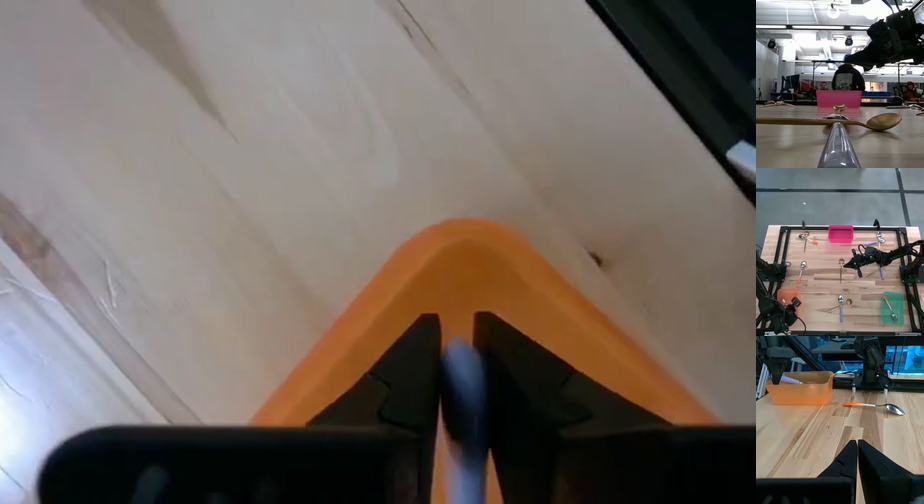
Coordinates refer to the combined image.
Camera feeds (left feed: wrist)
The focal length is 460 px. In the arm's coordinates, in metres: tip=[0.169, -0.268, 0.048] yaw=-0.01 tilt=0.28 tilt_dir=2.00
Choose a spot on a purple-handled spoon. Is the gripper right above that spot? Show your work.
Purple-handled spoon: pixel (459, 399)
Where the gripper would land: (466, 297)
Offset right in the picture ≈ 0.000 m
Offset up in the picture ≈ -0.005 m
Picture right, in the arm's axes = (cos(yaw), sin(yaw)) = (cos(-0.01), sin(-0.01)) = (1.000, -0.010)
Picture up, in the arm's axes = (-sin(yaw), cos(yaw)) = (0.010, 1.000)
Move = offset right · picture right + offset up · picture up = 0.000 · (1.000, -0.010) + (-0.005) · (0.010, 1.000) = (0.000, -0.005) m
New position = tip + move = (0.169, -0.268) + (0.000, -0.005) = (0.169, -0.273) m
Distance to move = √(0.000² + (-0.005)²) = 0.005 m
Lined up (within 0.02 m)? 0.005 < 0.02, so yes
